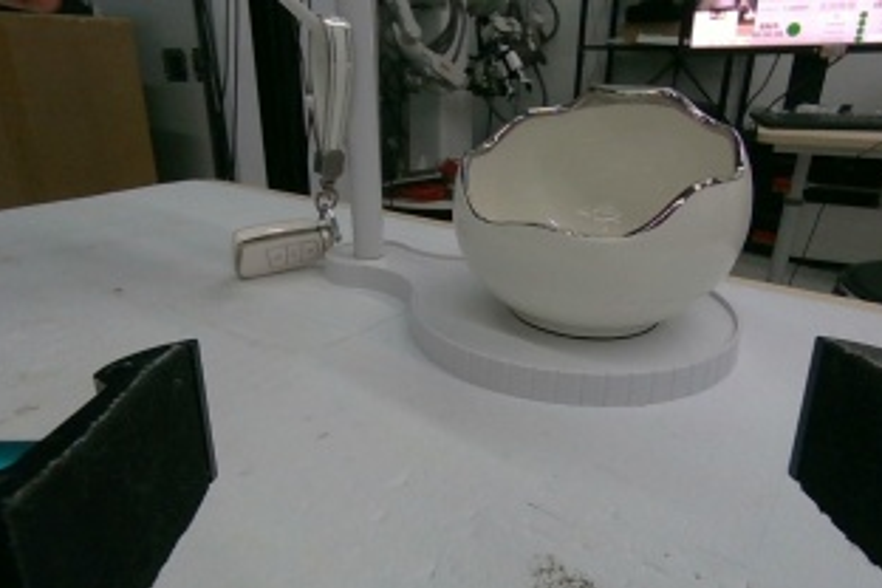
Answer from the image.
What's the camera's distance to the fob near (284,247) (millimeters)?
Approximately 406 millimeters.
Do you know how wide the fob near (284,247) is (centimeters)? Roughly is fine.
Approximately 3 centimeters.
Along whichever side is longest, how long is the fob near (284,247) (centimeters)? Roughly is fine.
Approximately 7 centimeters.
